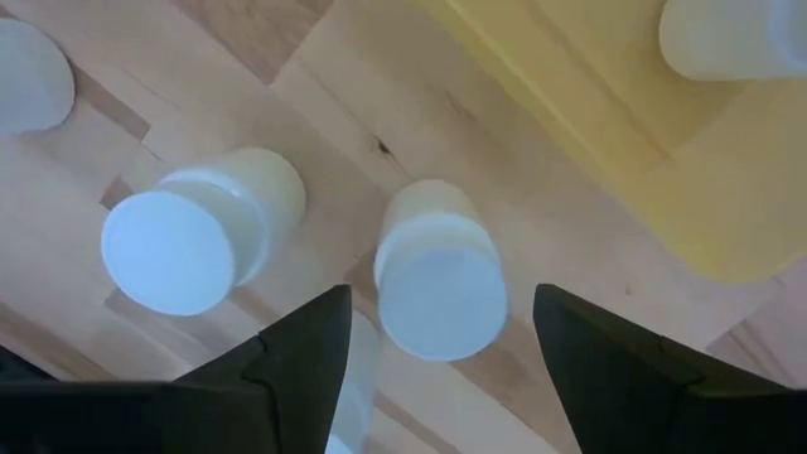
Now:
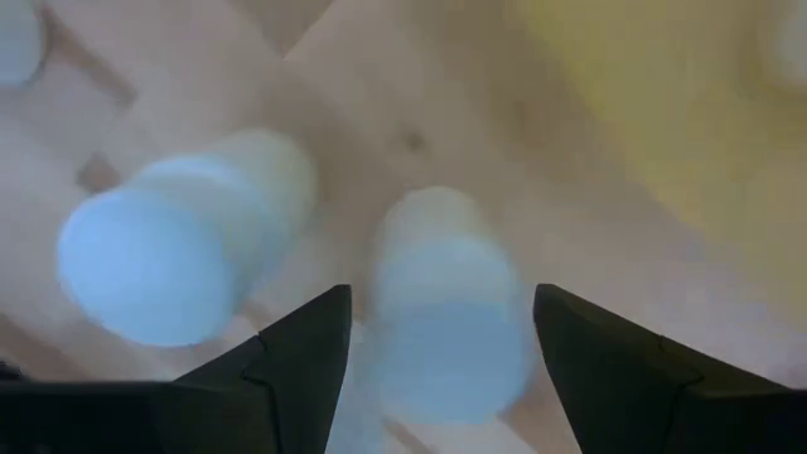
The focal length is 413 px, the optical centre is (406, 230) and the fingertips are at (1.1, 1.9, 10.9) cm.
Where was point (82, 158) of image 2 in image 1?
[105, 182]
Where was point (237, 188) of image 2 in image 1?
[237, 194]
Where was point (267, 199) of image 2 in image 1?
[262, 203]
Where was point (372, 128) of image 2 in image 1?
[345, 139]
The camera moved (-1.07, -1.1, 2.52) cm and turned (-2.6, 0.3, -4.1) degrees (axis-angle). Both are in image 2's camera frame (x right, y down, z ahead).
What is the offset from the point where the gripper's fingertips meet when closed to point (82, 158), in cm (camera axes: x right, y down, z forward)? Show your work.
In image 1: (105, 182)
Lens distortion: small
Without the rotation = (105, 182) rotated by (2.6, -0.3, 4.1) degrees = (104, 141)
Disparity in x = 104 - 82 = 22 px
Pixels from centre = 104 - 406 = -302 px
Depth = (focal length * move right - pixels from centre * move ahead) / disparity = (413 * (-1.07) - (-302) * 2.52) / 22 = (-441.91 - (-761.04)) / 22 = 319.13 / 22 = 14.5 cm
Right of the camera = (x - centre x) * depth / focal length = (82 - 406) * 14.5 / 413 = -11.4 cm
Down from the camera = (y - centre y) * depth / focal length = (158 - 230) * 14.5 / 413 = -2.5 cm
From the fingertips = (right, down, depth) - fingertips = (-11.4, -2.5, 14.5) - (1.1, 1.9, 10.9) = (-12.5, -4.4, 3.6) cm
Between the fingers? no
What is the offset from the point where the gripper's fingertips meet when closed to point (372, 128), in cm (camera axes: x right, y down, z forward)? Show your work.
In image 1: (345, 139)
Lens distortion: small
Without the rotation = (345, 139) rotated by (2.6, -0.3, 4.1) degrees = (350, 115)
Disparity in x = 350 - 372 = -22 px
Pixels from centre = 350 - 406 = -56 px
Depth = (focal length * move right - pixels from centre * move ahead) / disparity = (413 * (-1.07) - (-56) * 2.52) / (-22) = (-441.91 - (-141.12)) / (-22) = -300.79 / (-22) = 13.7 cm
Right of the camera = (x - centre x) * depth / focal length = (372 - 406) * 13.7 / 413 = -1.1 cm
Down from the camera = (y - centre y) * depth / focal length = (128 - 230) * 13.7 / 413 = -3.4 cm
From the fingertips = (right, down, depth) - fingertips = (-1.1, -3.4, 13.7) - (1.1, 1.9, 10.9) = (-2.2, -5.3, 2.8) cm
Between the fingers? no
